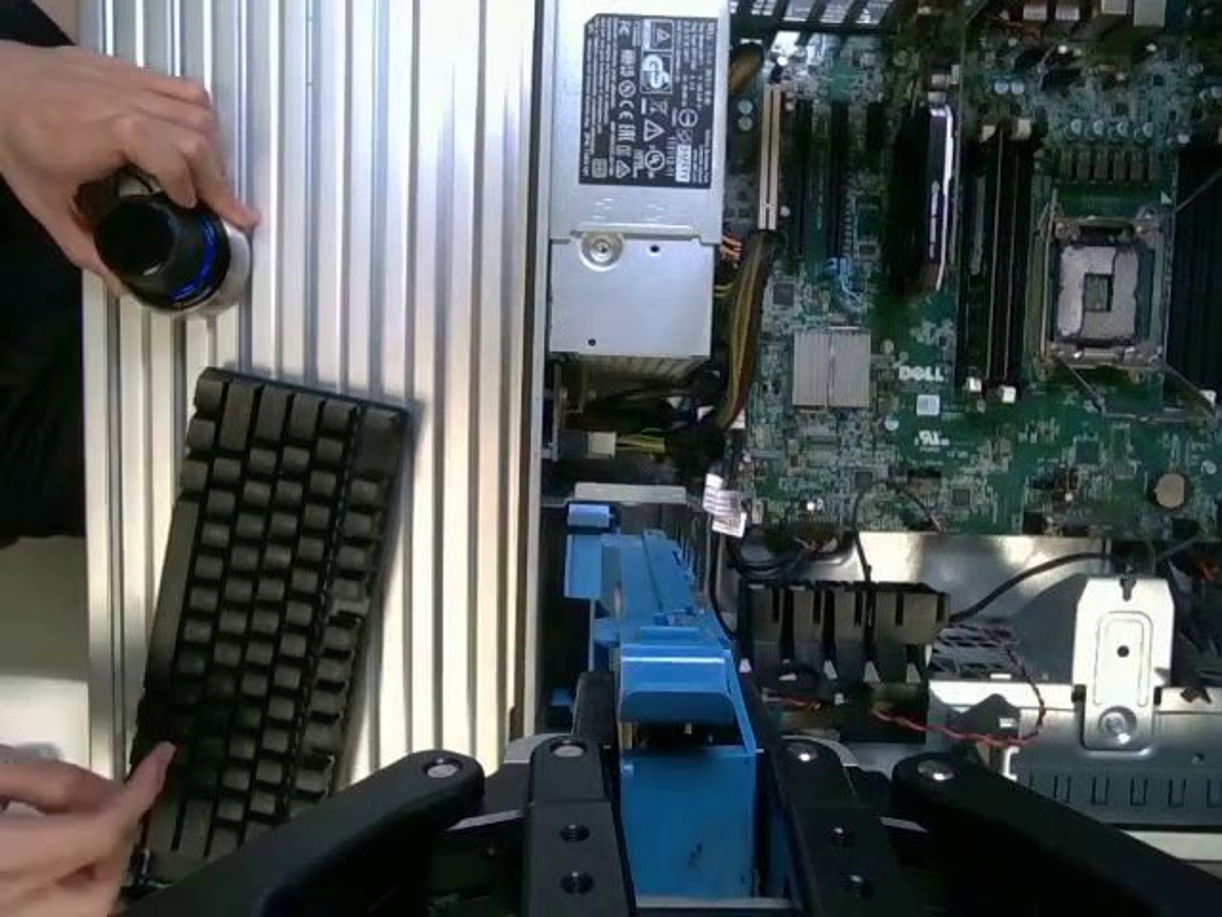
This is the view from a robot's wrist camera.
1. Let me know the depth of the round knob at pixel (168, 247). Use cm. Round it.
Roughly 40 centimeters.
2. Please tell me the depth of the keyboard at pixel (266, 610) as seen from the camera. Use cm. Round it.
Its depth is about 43 centimeters.
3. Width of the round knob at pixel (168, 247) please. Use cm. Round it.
It measures about 6 centimeters.
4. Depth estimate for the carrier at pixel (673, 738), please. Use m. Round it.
0.12 meters from the camera.
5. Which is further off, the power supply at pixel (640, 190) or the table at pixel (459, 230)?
Probably the table.
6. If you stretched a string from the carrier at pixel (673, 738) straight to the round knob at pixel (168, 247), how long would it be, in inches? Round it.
roughly 16 inches
